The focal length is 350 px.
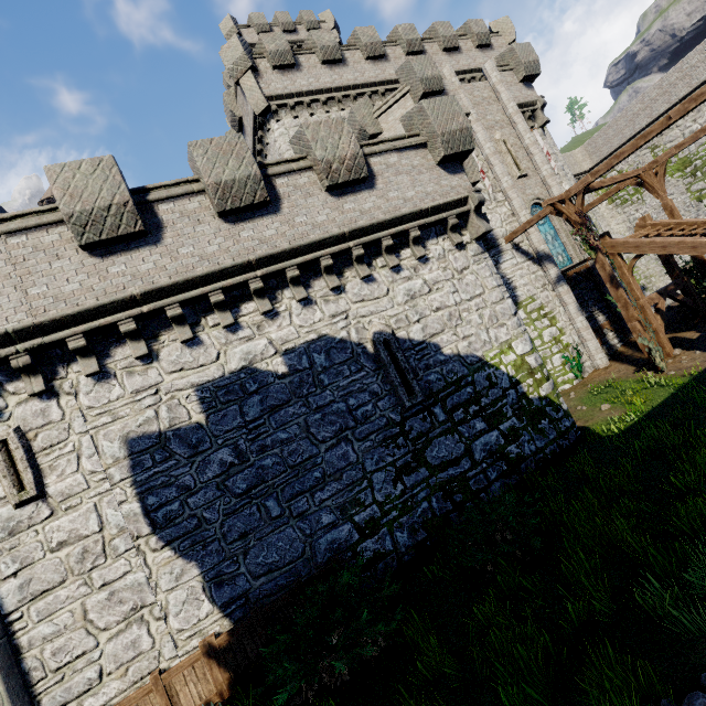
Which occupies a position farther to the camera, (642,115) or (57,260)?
(642,115)

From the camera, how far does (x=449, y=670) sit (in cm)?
520

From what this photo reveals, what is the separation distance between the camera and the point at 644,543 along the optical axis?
5.86 m

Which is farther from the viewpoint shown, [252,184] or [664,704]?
[252,184]

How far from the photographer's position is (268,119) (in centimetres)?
1939

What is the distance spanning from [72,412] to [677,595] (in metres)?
10.8

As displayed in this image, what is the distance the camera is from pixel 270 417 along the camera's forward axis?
8.64m

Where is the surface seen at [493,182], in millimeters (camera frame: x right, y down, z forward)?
(7209, -8736, 18094)

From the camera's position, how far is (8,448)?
7.02m

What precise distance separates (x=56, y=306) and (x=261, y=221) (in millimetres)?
4878

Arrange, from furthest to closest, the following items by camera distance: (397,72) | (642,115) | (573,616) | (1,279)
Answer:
(642,115) > (397,72) > (1,279) > (573,616)

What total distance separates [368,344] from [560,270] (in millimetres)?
13512

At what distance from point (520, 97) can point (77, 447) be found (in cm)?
2497

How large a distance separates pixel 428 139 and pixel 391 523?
11367 mm

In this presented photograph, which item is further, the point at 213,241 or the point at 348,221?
the point at 348,221

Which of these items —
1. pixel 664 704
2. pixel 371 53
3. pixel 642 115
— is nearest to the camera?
pixel 664 704

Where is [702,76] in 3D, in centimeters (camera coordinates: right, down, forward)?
(2799, -2215, 2830)

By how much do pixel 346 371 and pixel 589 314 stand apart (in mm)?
15084

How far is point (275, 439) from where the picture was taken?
8562mm

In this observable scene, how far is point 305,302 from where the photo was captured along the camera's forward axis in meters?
9.52

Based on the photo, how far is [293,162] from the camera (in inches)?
389

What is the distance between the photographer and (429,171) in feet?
36.6

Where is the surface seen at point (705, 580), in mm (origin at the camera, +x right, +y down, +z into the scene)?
(4641, 3000, 4648)
